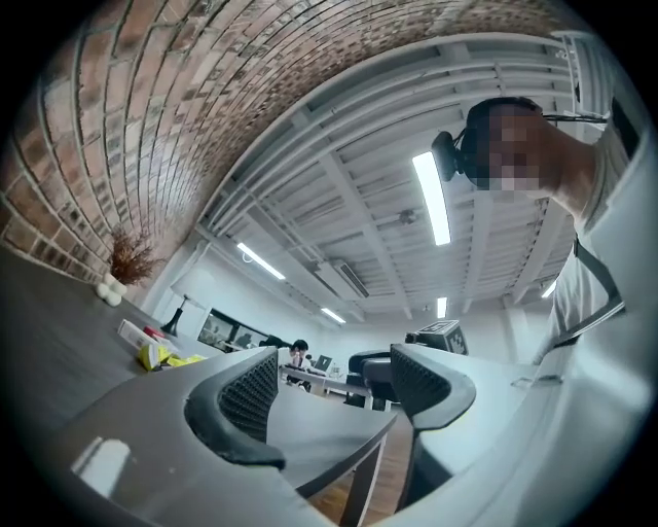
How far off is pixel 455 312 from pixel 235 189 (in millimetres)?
5841

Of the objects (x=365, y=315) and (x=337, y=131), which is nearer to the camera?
(x=337, y=131)

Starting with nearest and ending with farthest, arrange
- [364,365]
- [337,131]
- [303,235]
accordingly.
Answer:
[364,365] → [337,131] → [303,235]

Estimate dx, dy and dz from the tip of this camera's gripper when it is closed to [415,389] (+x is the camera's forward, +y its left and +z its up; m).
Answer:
(-0.051, -0.033, -0.009)

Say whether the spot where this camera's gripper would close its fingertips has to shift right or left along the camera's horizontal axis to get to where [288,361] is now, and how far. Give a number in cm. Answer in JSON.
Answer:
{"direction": "left", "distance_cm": 56.3}

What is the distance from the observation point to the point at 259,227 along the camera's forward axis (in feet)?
8.391

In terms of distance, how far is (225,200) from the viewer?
2.022 m

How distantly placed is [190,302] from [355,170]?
2.161 m

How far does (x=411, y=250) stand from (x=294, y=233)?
219.7 centimetres

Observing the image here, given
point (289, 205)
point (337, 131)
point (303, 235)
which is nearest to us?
point (337, 131)

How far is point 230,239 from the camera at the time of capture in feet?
10.580

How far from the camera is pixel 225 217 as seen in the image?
2294 mm

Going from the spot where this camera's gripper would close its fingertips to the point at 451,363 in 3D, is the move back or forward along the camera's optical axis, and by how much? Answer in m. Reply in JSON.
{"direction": "back", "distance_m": 0.060}

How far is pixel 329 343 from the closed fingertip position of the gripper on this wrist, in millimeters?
5915

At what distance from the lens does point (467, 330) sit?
330.4cm

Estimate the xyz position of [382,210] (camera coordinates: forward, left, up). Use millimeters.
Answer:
(2253, -757, 829)

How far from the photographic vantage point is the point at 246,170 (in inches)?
80.79

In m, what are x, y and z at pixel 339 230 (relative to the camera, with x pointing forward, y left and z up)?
(2.720, -0.110, 0.613)

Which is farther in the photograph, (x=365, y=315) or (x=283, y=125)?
(x=365, y=315)

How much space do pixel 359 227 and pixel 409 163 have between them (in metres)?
1.250

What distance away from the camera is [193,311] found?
2.639 metres

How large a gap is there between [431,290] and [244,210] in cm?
449.4

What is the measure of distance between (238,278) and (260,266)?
0.742 metres

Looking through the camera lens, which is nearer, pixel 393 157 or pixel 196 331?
pixel 393 157

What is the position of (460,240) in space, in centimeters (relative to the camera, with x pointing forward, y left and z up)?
(230.9, -225.6, 43.1)

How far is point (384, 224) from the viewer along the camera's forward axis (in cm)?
245.7

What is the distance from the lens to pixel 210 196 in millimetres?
1748
